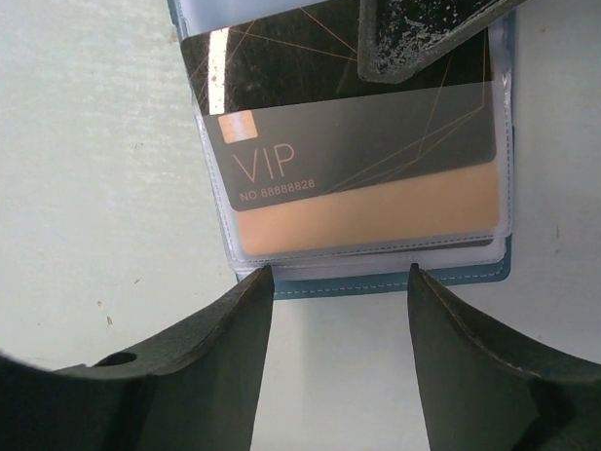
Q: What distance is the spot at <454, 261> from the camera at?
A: 0.141 m.
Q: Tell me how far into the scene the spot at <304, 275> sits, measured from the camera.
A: 0.153 m.
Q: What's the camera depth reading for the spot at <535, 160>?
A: 0.138 m.
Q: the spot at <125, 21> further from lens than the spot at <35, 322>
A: No.
